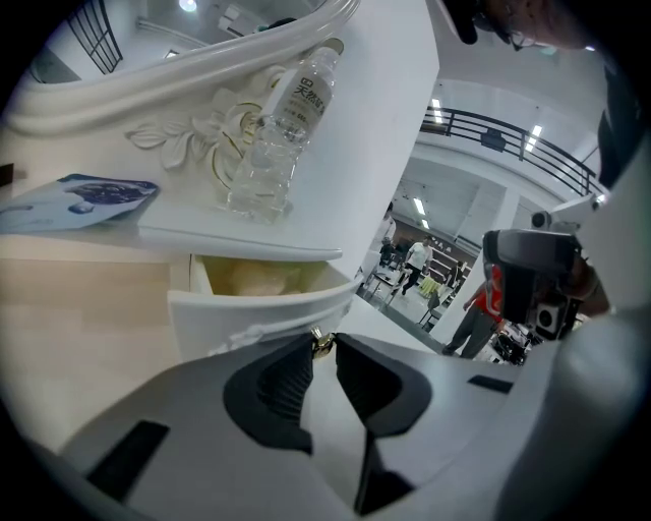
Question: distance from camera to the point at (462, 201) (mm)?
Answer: About 2639 millimeters.

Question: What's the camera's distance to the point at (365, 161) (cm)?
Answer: About 40.0 centimeters.

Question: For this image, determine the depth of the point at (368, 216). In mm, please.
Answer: About 575 millimeters.

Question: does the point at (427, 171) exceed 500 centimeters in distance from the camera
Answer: No.

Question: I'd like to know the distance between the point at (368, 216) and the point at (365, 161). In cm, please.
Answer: About 21.8 centimeters.

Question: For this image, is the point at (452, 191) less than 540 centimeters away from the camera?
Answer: Yes.

